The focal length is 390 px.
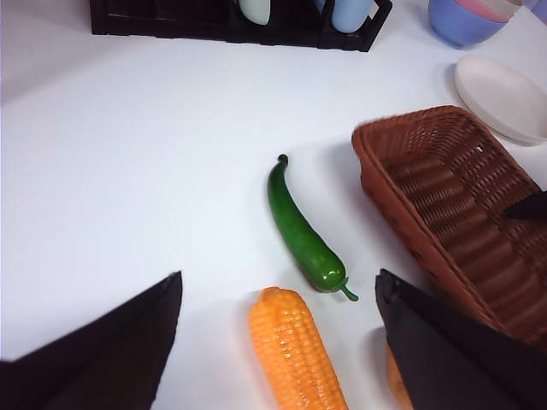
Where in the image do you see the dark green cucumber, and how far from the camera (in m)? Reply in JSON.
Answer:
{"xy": [301, 234], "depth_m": 0.350}

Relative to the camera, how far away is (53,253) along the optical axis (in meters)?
0.307

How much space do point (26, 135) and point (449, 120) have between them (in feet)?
1.448

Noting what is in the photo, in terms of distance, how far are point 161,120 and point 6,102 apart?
143 mm

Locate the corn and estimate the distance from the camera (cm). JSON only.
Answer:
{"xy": [296, 349], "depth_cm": 26.7}

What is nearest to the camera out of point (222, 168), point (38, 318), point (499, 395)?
point (499, 395)

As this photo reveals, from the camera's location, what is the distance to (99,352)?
8.1 cm

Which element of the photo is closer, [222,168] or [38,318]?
[38,318]

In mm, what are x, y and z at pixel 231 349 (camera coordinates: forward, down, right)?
(306, 113, -38)

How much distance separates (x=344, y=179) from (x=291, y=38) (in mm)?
250

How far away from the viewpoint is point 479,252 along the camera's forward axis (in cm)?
41.6

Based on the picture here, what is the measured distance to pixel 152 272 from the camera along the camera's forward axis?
0.322 metres

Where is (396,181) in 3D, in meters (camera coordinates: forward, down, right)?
(0.445, -0.028, 0.133)

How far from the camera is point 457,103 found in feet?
2.062

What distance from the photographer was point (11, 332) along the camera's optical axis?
0.268 meters

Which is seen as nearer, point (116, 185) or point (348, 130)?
point (116, 185)

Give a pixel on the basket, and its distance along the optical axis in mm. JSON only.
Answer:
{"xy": [452, 206], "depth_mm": 444}

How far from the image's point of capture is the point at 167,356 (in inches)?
4.26

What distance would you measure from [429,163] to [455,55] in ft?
1.216

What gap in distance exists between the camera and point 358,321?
351mm

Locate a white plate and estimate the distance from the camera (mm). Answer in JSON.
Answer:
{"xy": [504, 94], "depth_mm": 679}
